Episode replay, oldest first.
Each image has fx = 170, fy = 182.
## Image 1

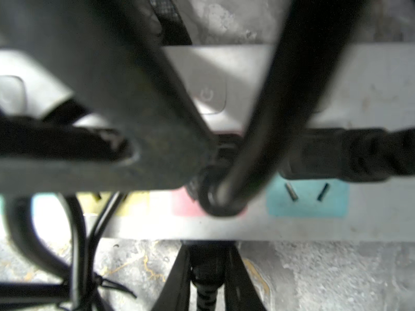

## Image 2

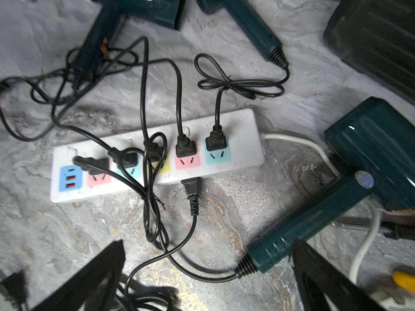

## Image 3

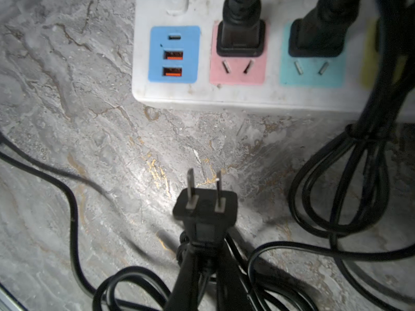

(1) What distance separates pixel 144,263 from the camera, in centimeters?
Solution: 16.2
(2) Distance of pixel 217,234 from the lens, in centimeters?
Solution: 7.6
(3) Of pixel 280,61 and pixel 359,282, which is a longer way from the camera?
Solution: pixel 359,282
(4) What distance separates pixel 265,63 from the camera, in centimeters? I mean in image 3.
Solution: 10.3
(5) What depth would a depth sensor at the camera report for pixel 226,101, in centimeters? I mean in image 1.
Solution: 7.4
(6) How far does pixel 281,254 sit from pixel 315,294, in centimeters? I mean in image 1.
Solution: 3.3
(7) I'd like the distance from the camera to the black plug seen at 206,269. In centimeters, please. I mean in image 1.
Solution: 7.8
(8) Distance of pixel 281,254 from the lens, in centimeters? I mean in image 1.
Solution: 10.7
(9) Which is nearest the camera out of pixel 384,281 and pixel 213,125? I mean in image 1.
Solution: pixel 213,125
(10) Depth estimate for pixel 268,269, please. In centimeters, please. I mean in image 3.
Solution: 14.2
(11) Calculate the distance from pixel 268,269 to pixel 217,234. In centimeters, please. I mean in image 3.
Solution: 9.6
